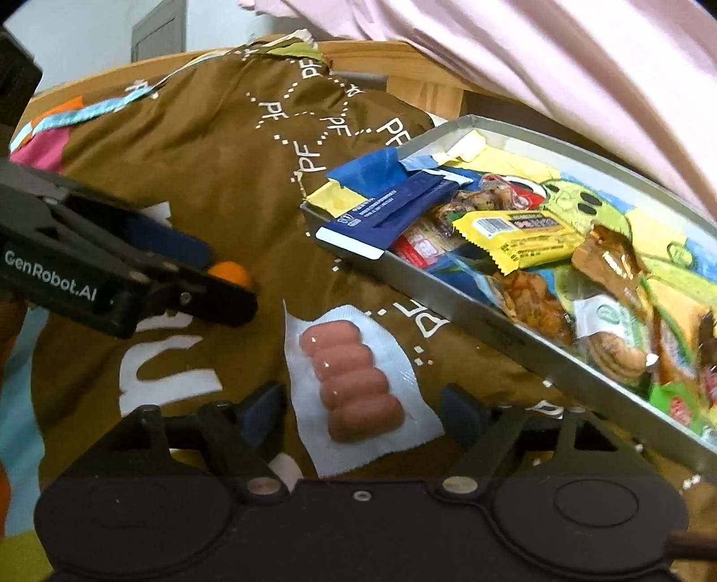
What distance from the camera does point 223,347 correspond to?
162 mm

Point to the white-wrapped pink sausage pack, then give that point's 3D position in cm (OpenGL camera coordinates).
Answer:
(353, 381), at (-0.4, -3.2, -14.9)

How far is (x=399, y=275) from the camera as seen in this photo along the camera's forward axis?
19.3 cm

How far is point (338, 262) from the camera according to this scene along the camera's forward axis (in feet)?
0.779

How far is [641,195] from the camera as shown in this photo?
0.759 ft

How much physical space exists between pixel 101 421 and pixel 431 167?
31.4cm

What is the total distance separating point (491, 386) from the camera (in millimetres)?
159

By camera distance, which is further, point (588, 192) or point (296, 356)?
point (588, 192)

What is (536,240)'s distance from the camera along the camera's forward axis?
184 millimetres

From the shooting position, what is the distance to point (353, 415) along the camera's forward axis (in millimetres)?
140

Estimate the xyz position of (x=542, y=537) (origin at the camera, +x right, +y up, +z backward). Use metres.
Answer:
(0.029, -0.036, -0.038)

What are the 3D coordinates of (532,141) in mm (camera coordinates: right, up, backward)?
(182, 181, -294)

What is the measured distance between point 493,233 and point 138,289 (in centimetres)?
17.7

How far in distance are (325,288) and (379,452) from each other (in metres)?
0.116

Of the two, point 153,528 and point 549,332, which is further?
point 549,332

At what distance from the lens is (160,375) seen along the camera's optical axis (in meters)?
0.136

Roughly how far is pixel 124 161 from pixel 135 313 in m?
0.236

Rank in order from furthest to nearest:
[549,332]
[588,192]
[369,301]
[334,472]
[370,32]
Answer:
[370,32], [588,192], [369,301], [549,332], [334,472]
